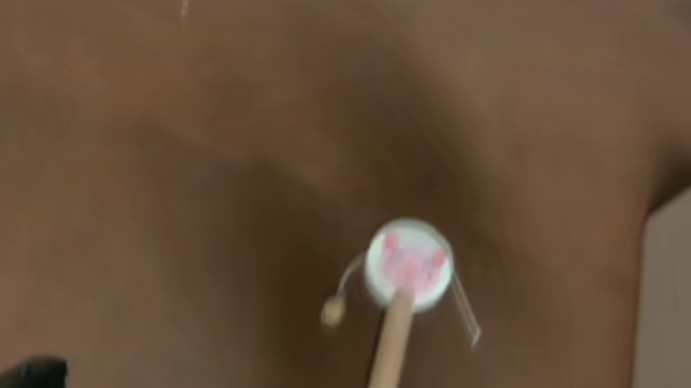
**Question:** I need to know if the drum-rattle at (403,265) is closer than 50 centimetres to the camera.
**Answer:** Yes

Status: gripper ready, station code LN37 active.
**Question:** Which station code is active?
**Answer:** LN37

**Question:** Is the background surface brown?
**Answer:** Yes, it's brown

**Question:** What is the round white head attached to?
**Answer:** The round white head is on the end of a light wooden-looking handle.

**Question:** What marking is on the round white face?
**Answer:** A blurry pink design

